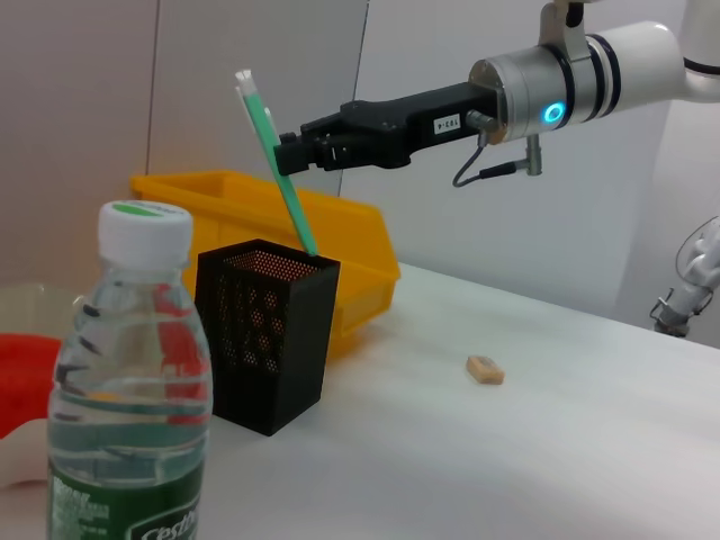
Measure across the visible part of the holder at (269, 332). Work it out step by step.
Real size ≈ 13.3 cm
Edges: (243, 426), (272, 243)
Apparent size = √((272 − 243)² + (426 − 243)²) = 185 px
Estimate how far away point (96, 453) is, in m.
0.247
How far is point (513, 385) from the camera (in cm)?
60.1
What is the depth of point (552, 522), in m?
0.411
